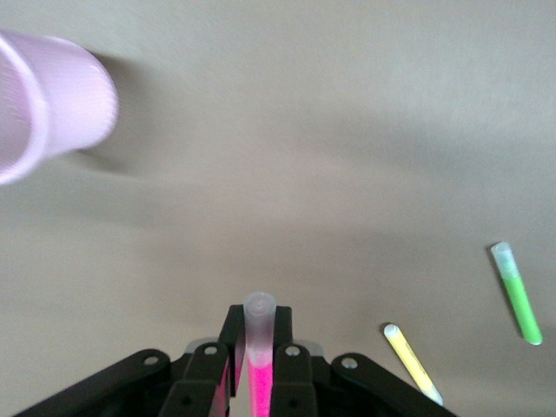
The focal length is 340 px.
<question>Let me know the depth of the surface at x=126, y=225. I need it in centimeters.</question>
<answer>30.3 centimeters.</answer>
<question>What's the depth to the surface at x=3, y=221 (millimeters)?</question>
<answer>298 millimeters.</answer>
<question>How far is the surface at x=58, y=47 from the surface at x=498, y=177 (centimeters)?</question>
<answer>35.6 centimeters.</answer>
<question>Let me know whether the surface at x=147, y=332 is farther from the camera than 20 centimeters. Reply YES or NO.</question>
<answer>YES.</answer>
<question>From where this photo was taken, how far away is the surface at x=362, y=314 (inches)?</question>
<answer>13.6 inches.</answer>
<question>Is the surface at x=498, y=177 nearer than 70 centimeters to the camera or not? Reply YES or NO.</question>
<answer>YES.</answer>
